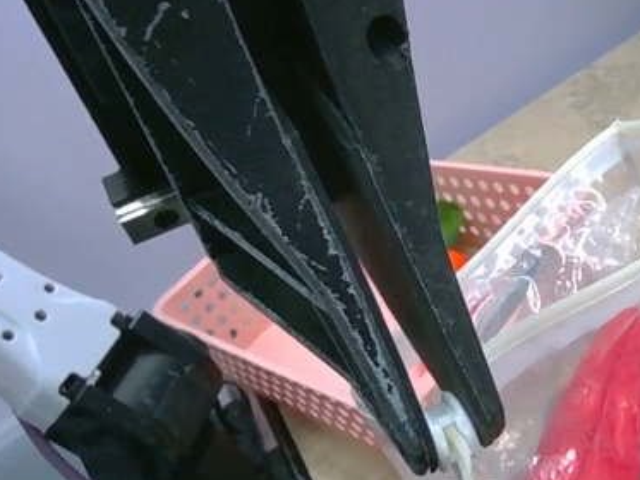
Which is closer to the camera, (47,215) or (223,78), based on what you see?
(223,78)

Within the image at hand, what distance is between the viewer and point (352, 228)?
147 millimetres

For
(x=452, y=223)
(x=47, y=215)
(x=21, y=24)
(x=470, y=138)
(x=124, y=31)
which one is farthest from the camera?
(x=470, y=138)

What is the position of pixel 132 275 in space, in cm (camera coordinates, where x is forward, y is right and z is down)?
(74.3, -16.8, 3.5)

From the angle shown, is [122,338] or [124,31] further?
[122,338]

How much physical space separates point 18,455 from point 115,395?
348mm

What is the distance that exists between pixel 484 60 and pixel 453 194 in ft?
0.778

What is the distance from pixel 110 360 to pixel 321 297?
31.2 centimetres

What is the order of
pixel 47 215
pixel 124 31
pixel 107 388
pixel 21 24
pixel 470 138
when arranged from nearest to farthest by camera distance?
pixel 124 31 < pixel 107 388 < pixel 21 24 < pixel 47 215 < pixel 470 138

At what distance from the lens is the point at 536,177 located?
19.51 inches

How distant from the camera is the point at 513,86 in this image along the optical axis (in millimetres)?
776

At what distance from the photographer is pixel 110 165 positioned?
0.702m

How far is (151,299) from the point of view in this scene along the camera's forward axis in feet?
2.480

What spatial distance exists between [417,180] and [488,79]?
2.167 ft

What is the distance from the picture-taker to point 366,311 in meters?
0.141

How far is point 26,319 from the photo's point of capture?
420mm

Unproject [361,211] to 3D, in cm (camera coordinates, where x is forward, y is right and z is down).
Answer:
(14.2, 0.8, -0.5)

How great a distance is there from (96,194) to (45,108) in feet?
0.261

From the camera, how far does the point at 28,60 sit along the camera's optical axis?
25.88 inches

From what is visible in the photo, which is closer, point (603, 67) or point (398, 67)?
point (398, 67)

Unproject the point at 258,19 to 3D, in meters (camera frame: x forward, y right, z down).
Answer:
(0.135, -0.009, -0.037)

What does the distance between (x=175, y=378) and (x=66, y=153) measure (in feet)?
1.039

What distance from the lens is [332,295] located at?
0.461 ft
